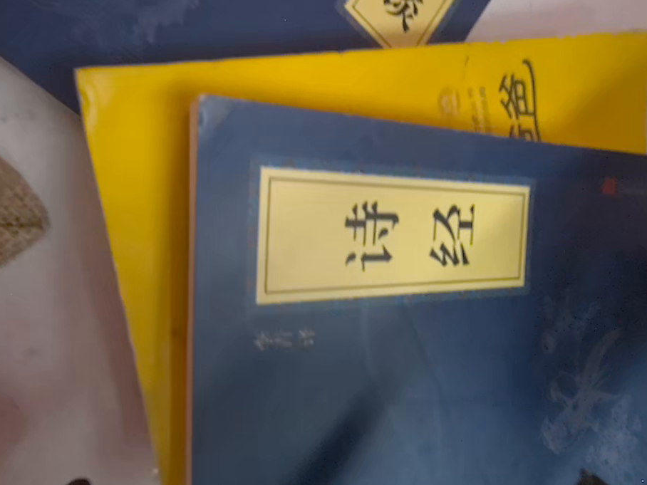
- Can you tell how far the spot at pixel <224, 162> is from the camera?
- 110 mm
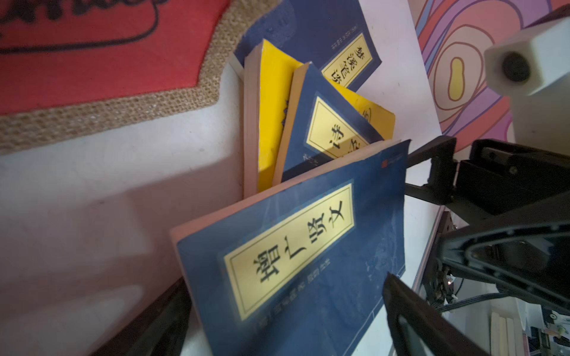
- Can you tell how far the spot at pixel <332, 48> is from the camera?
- 201 mm
